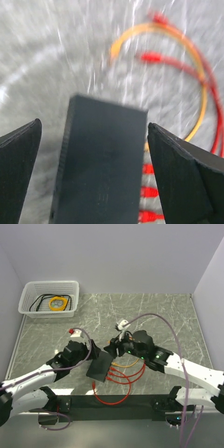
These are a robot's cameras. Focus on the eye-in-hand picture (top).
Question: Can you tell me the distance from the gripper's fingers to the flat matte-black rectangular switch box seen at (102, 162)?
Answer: Approximately 0.090 meters.

